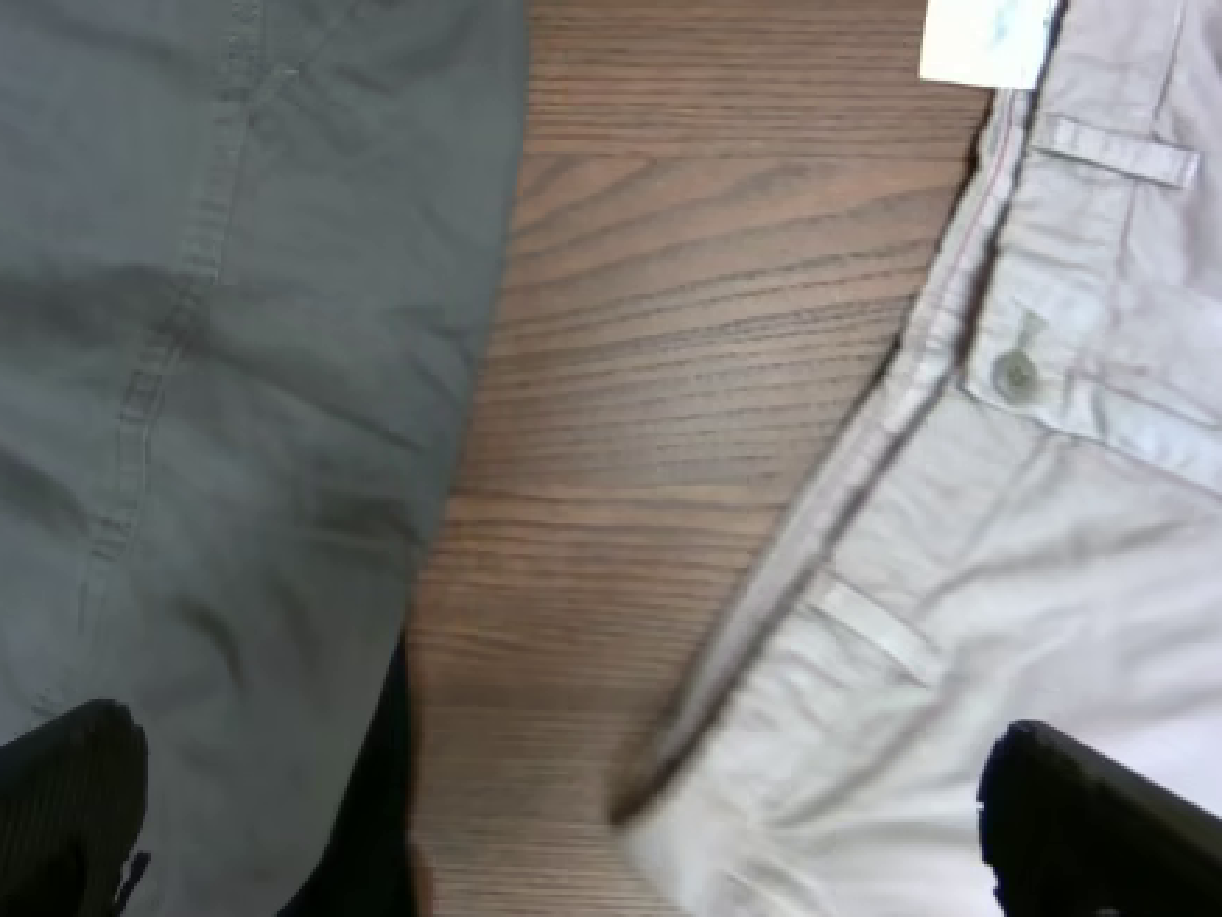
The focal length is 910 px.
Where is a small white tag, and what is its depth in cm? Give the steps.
Location: (988, 29)
Opposite edges: (923, 29), (1048, 41)
Size in pixels = √((1048 - 923)² + (41 - 29)²) = 126 px
Actual size ≈ 4.6 cm
Distance = focal length × actual size / size in pixels = 910 × 4.6 / 126 = 33.2 cm
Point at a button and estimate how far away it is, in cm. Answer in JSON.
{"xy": [1010, 373], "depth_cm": 33.0}
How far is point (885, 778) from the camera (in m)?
0.330
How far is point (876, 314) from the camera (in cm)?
33.1
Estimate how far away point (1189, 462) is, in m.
0.328
